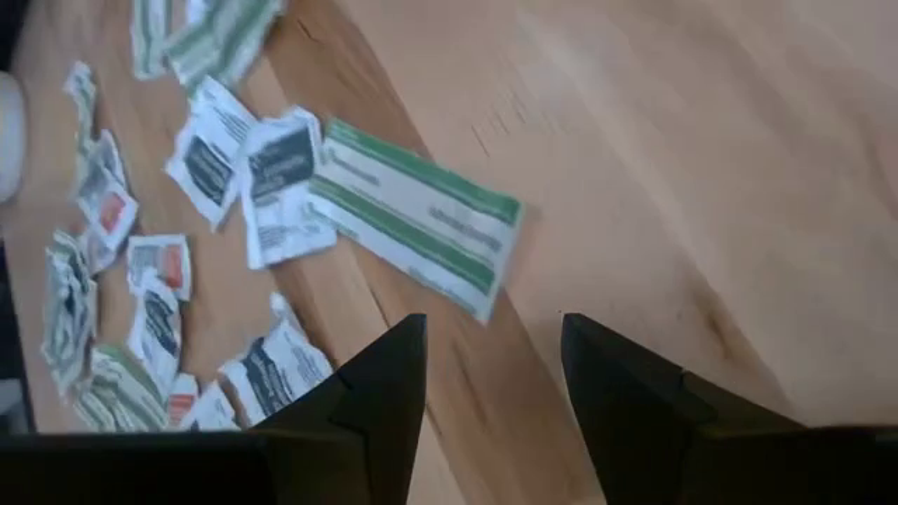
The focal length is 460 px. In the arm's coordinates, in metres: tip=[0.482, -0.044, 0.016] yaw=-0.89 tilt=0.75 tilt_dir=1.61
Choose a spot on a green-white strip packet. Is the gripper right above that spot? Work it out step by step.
Green-white strip packet: at (435, 223)
Going straight down, the gripper lands at: (529, 324)
Gap right in the image ≈ -0.029 m
Gap up in the image ≈ 0.029 m
Image right, in the arm's axes = (cos(yaw), sin(yaw)) = (cos(-0.89), sin(-0.89)) = (0.629, -0.777)
Image up, in the arm's axes = (-sin(yaw), cos(yaw)) = (0.777, 0.629)
Move = gap right × image right + gap up × image up = -0.029 × (0.629, -0.777) + 0.029 × (0.777, 0.629) = (0.004, 0.041) m
Goal = tip + move = (0.482, -0.044) + (0.004, 0.041) = (0.486, -0.003) m
Length of the move = √(0.004² + 0.041²) = 0.041 m
Lined up (within 0.02 m)? 0.041 ≥ 0.02, so no
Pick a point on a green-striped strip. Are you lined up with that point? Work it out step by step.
Green-striped strip: at (494, 204)
Going straight down, the gripper lands at: (529, 324)
Gap right in the image ≈ -0.009 m
Gap up in the image ≈ 0.033 m
Image right, in the arm's axes = (cos(yaw), sin(yaw)) = (cos(-0.89), sin(-0.89)) = (0.629, -0.777)
Image up, in the arm's axes = (-sin(yaw), cos(yaw)) = (0.777, 0.629)
Move = gap right × image right + gap up × image up = -0.009 × (0.629, -0.777) + 0.033 × (0.777, 0.629) = (0.020, 0.028) m
Goal = tip + move = (0.482, -0.044) + (0.020, 0.028) = (0.502, -0.016) m
Length of the move = √(0.020² + 0.028²) = 0.034 m
Lined up (within 0.02 m)? 0.034 ≥ 0.02, so no
